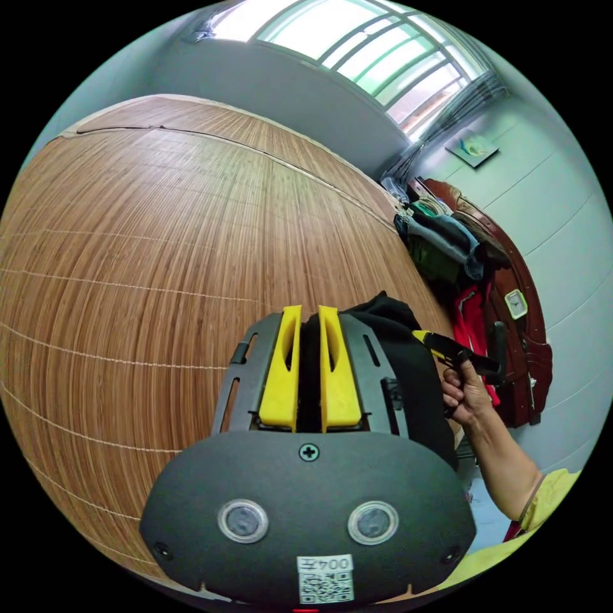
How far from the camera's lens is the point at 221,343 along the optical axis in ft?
0.54

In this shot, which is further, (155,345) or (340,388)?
(155,345)

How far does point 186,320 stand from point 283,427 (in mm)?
149

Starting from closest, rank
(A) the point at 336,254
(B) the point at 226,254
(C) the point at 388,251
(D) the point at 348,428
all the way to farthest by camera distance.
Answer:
(D) the point at 348,428, (B) the point at 226,254, (A) the point at 336,254, (C) the point at 388,251

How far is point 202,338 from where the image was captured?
156 mm

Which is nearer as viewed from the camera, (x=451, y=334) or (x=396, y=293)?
(x=396, y=293)

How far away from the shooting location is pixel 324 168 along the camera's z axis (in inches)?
24.96

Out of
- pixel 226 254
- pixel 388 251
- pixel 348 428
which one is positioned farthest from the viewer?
pixel 388 251

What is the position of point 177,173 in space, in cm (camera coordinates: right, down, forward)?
(-23.7, -25.0, 21.2)

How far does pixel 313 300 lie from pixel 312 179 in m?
0.46

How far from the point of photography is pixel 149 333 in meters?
0.13

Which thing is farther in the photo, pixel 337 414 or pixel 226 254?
pixel 226 254

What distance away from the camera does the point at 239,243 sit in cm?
22.9

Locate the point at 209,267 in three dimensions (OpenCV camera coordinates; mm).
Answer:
(-118, -53, 190)

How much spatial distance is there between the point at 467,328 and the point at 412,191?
162.9cm

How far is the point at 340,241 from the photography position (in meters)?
0.39

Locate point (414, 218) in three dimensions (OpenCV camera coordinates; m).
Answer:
(0.470, -0.423, 0.662)

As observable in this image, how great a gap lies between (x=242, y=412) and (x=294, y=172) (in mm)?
593

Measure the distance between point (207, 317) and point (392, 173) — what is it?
2.43m

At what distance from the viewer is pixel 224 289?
0.19 m

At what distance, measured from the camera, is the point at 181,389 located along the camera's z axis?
4.98 inches

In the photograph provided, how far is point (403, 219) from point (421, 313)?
522mm

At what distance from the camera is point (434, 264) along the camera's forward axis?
66.6 cm
